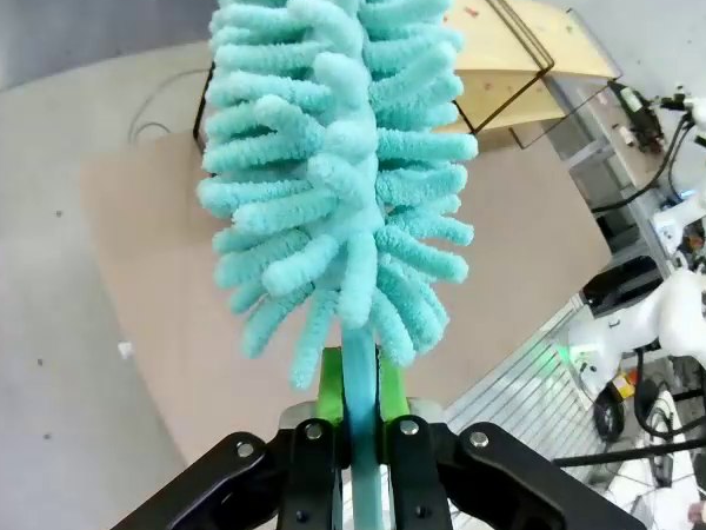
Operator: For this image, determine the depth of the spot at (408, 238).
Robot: About 10.8 centimeters.
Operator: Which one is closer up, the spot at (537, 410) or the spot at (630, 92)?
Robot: The spot at (537, 410).
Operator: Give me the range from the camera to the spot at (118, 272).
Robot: About 52.9 centimeters.
